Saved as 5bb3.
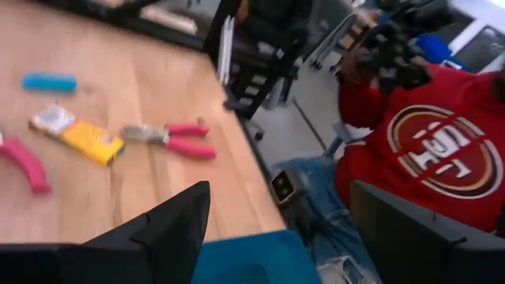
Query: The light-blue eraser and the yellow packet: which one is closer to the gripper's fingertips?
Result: the yellow packet
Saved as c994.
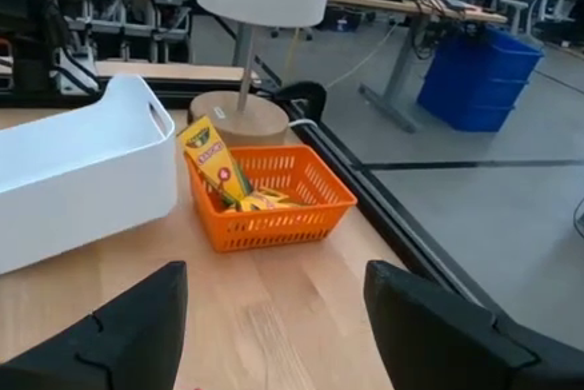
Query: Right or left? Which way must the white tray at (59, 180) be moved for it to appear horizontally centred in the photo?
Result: right
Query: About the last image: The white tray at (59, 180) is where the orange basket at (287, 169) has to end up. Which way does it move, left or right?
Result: left
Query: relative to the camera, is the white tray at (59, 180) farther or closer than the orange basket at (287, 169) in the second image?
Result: closer
